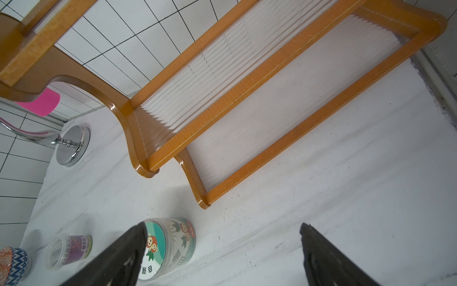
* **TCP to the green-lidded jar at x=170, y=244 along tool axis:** 9.5 centimetres
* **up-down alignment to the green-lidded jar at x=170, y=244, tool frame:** Down: 15.8 centimetres
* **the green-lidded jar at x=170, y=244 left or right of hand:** Left
